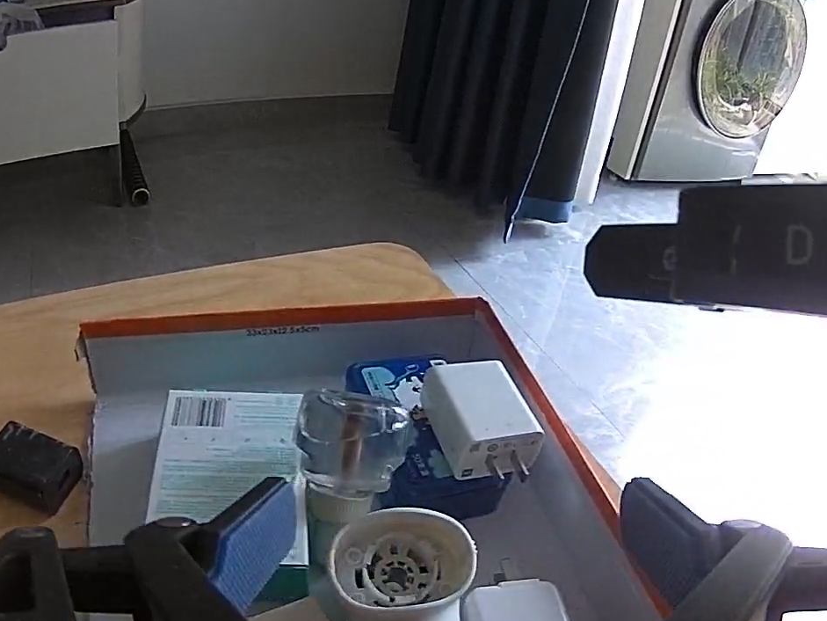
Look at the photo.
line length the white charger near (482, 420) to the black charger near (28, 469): 0.211 meters
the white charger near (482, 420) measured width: 0.042 meters
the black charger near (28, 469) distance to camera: 0.251 meters
